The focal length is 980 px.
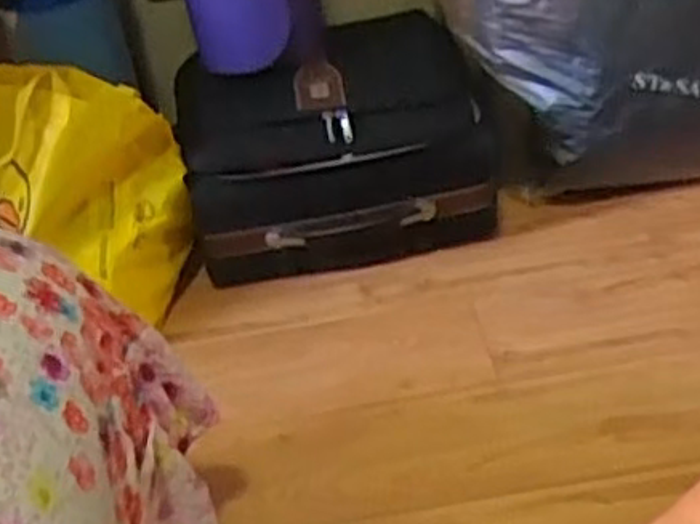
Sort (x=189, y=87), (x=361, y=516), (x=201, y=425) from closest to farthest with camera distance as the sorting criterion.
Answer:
(x=201, y=425), (x=361, y=516), (x=189, y=87)

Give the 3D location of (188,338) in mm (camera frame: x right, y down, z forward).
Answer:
(-220, 105, 1322)

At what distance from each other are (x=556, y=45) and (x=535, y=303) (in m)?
0.388

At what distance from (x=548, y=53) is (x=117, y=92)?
62.5cm

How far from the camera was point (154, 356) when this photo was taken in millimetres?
901

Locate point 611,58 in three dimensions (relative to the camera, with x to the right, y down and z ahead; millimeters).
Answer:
(368, -287, 1398)

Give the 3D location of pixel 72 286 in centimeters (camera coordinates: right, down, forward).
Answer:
(-22.5, 2.0, 78.5)

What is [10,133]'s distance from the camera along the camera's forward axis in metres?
1.271

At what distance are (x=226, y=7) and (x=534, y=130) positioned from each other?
1.585ft

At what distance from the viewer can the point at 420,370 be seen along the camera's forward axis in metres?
1.262

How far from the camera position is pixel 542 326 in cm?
130.0

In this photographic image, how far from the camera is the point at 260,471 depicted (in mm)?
1144

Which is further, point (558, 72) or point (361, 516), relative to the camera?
point (558, 72)

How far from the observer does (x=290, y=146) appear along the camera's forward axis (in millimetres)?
1348

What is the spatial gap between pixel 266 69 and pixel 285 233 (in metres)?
0.242

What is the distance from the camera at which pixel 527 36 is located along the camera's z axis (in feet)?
4.783

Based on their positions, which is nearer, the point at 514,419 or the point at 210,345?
the point at 514,419

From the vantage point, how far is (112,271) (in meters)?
1.295

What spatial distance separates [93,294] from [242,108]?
2.021 feet

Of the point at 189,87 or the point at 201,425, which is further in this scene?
the point at 189,87

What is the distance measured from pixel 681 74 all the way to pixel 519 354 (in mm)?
481

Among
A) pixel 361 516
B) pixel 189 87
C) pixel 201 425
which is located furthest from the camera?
pixel 189 87

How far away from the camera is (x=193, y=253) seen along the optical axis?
1.376 m
